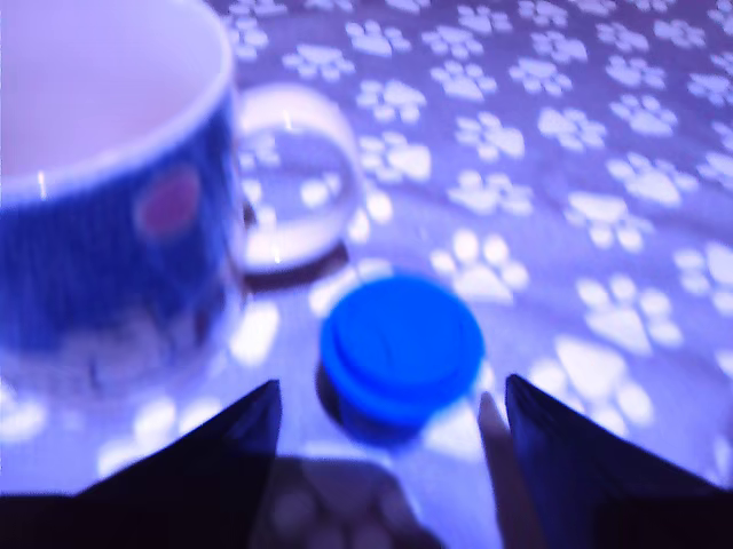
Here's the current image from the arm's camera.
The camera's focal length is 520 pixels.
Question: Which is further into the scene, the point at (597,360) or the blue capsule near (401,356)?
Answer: the point at (597,360)

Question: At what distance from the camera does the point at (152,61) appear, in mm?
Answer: 129 mm

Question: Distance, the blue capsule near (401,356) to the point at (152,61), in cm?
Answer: 9.5 cm

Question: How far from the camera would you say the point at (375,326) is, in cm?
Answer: 11.2 cm

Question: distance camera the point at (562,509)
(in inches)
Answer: 3.8 in

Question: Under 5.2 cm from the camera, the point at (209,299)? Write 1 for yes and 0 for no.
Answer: 0

